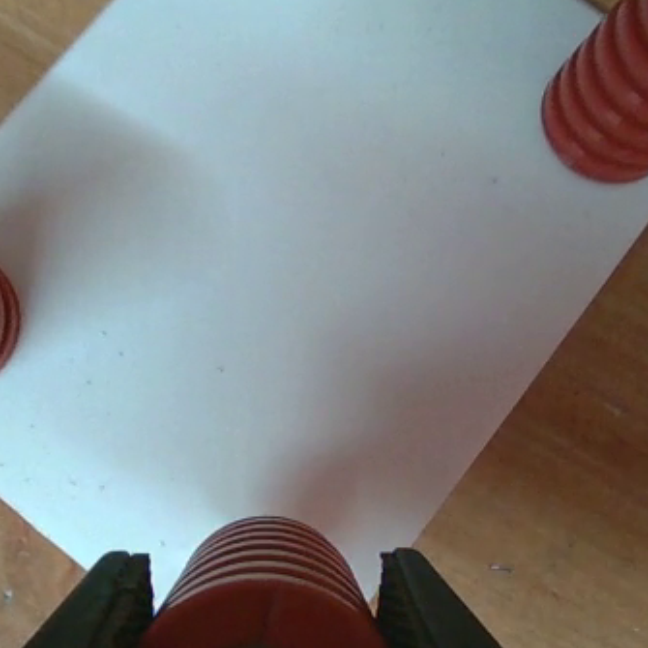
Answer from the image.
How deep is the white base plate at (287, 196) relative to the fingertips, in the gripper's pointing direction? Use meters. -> About 0.083 m, forward only.
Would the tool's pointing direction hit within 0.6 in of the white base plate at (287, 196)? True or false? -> false
